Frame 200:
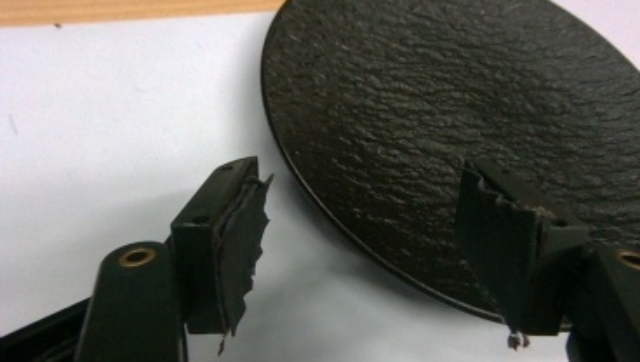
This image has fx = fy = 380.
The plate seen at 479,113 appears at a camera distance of 0.182 meters.
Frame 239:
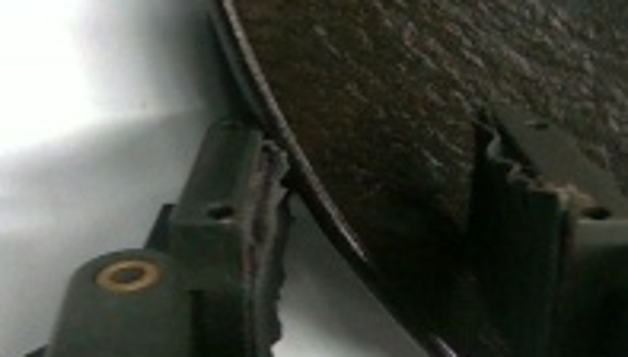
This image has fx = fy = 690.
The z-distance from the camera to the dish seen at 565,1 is 0.149 meters.
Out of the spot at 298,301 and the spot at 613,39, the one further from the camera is the spot at 613,39.
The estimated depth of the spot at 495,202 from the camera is 0.089 meters.
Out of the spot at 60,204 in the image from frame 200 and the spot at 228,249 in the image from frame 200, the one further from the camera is the spot at 60,204 in the image from frame 200.
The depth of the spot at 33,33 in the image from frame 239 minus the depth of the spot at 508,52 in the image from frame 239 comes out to -0.028 meters.
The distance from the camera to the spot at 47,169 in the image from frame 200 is 0.140 meters.
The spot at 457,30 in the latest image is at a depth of 0.120 meters.
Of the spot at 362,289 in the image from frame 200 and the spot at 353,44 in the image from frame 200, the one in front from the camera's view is the spot at 362,289 in the image from frame 200.
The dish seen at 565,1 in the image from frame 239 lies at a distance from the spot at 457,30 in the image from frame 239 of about 0.043 meters.
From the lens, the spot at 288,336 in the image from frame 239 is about 0.108 meters away.
